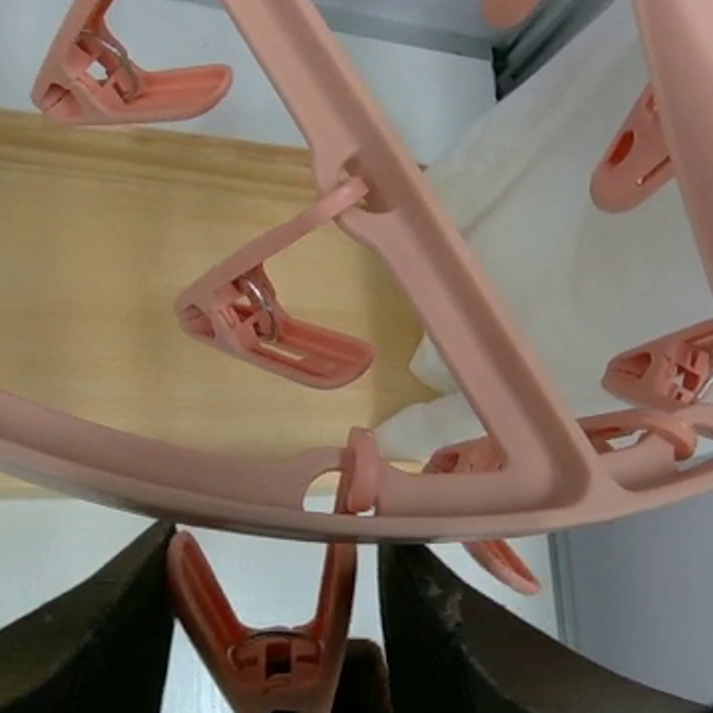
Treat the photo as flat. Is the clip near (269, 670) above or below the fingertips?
below
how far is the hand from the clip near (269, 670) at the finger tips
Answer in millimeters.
30 millimeters
